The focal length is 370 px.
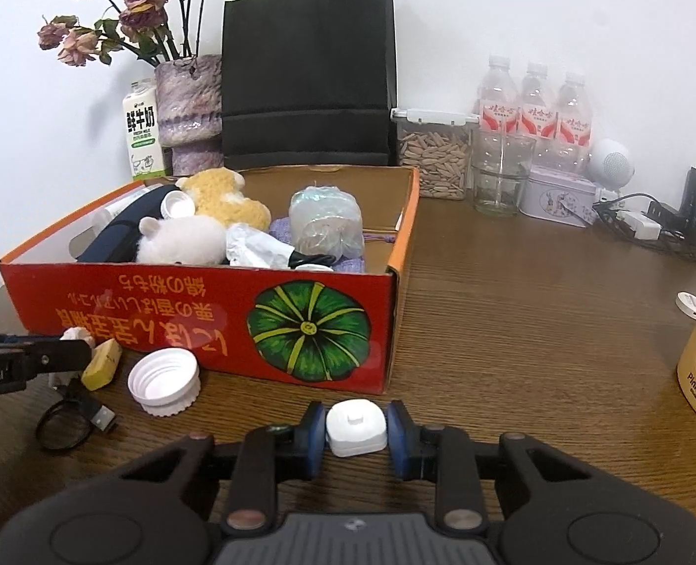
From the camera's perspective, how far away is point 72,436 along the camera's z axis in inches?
5.89

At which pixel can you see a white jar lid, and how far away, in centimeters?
(164, 382), 17.2 centimeters

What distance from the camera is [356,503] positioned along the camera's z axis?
0.422 feet

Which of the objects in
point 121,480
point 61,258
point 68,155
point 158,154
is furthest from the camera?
point 68,155

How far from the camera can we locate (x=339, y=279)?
14.9 centimetres

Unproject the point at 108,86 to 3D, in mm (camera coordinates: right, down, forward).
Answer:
(-538, -461, 616)

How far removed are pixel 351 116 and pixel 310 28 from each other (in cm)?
14.5

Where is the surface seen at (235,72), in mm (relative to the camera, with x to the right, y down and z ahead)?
(-167, -318, 467)

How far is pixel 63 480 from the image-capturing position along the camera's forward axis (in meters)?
0.124

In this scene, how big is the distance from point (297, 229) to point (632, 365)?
0.265 metres

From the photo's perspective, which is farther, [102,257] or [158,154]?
[158,154]

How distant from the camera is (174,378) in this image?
0.173m

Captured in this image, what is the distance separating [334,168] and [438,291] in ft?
0.538

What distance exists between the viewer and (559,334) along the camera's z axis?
22.3 cm

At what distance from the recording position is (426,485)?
5.34 inches

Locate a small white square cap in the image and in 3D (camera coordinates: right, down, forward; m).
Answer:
(356,428), at (0.003, 0.057, 0.138)

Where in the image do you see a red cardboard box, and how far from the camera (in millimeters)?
(158, 309), 179 millimeters

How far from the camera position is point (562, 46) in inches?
16.62

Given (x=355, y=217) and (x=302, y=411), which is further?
(x=355, y=217)

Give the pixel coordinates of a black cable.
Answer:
(71, 420)

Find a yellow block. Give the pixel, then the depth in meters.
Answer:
(101, 358), 0.185 meters

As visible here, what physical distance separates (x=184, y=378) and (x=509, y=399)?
17.2cm
